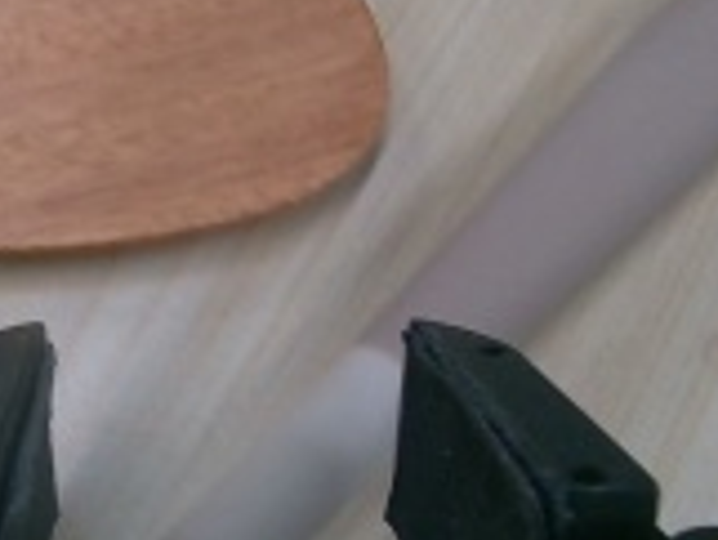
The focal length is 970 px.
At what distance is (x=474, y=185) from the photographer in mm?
165

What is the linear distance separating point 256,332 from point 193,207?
0.80 inches

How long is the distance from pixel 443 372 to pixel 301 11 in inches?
3.50

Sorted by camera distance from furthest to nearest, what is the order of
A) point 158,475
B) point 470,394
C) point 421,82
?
1. point 421,82
2. point 158,475
3. point 470,394

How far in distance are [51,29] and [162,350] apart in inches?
2.21

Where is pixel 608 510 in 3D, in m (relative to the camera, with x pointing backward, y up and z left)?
(-0.075, -0.018, -0.018)

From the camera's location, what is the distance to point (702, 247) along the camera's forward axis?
0.170m

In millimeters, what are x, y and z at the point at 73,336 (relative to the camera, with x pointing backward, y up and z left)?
(-133, -9, 40)

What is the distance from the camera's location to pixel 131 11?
15.6 cm

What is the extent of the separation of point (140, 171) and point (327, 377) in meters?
0.041

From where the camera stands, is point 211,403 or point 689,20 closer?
point 211,403

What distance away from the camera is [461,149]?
0.168 meters

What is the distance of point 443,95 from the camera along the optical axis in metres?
0.172

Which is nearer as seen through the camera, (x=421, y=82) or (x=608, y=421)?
(x=608, y=421)

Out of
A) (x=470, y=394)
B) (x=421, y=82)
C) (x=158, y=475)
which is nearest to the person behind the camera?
(x=470, y=394)

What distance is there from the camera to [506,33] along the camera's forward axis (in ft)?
0.599

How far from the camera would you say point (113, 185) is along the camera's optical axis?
0.455ft

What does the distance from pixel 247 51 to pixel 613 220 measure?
6.3 centimetres

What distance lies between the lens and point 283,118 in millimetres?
152

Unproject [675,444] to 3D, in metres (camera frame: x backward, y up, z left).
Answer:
(-0.151, -0.025, -0.044)

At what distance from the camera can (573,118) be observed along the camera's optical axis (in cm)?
17.3
